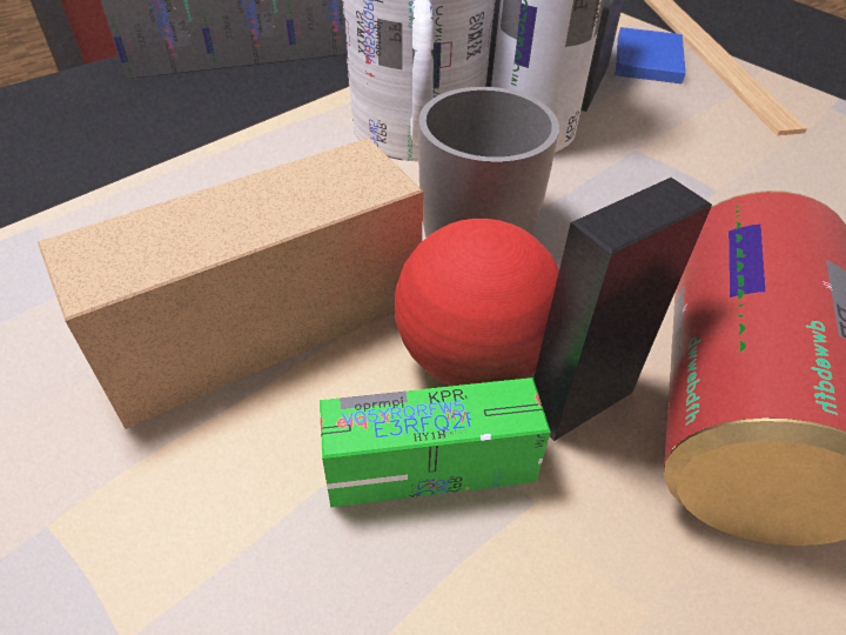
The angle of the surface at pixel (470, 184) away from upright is 1°.
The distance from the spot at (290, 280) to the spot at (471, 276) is 0.07 m.
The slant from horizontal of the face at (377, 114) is 89°.
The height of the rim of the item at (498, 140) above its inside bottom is 0.06 m.
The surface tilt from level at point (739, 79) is 0°.
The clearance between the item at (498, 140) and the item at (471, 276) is 0.02 m.
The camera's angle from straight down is 43°.
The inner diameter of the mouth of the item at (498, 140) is 0.06 m.
